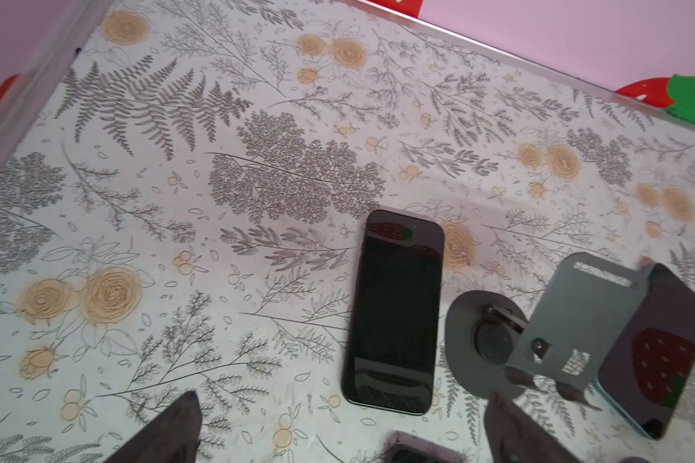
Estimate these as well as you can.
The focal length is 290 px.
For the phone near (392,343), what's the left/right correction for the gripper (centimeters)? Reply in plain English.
The sideways correction needed to align the end effector with the phone near (392,343) is 3.6 cm to the right.
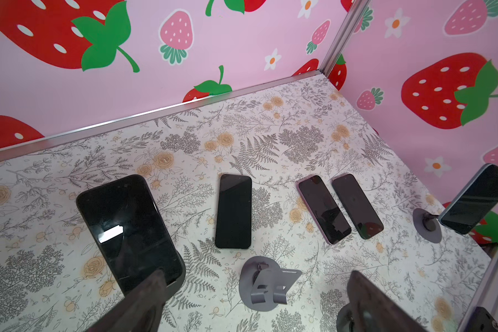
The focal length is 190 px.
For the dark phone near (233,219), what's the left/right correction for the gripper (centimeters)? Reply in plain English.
The sideways correction needed to align the end effector with the dark phone near (233,219) is 5.0 cm to the left.
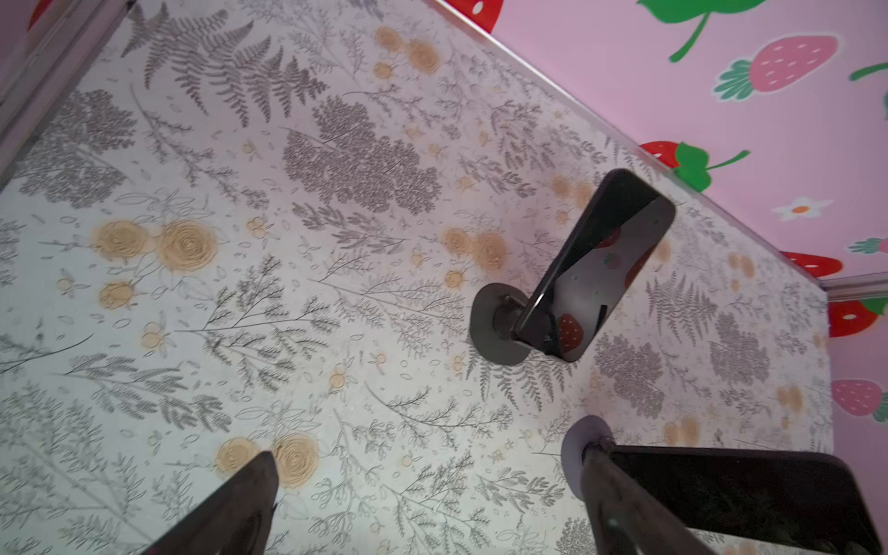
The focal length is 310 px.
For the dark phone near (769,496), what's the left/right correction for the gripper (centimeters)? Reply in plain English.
The sideways correction needed to align the end effector with the dark phone near (769,496) is 23.8 cm to the right.
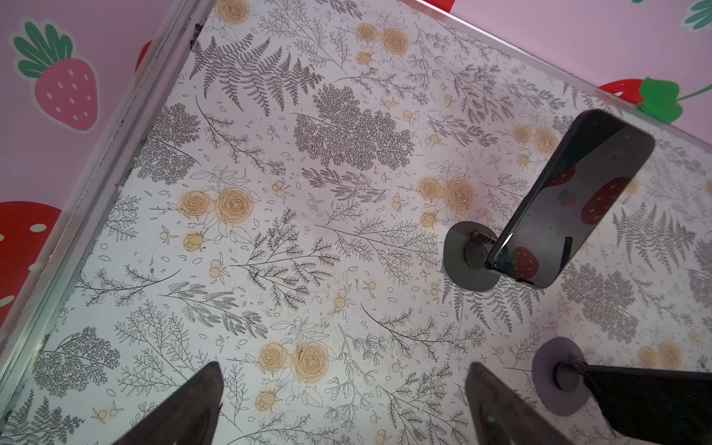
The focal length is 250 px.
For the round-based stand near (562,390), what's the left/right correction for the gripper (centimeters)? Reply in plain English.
The sideways correction needed to align the end effector with the round-based stand near (562,390) is 26.0 cm to the right.
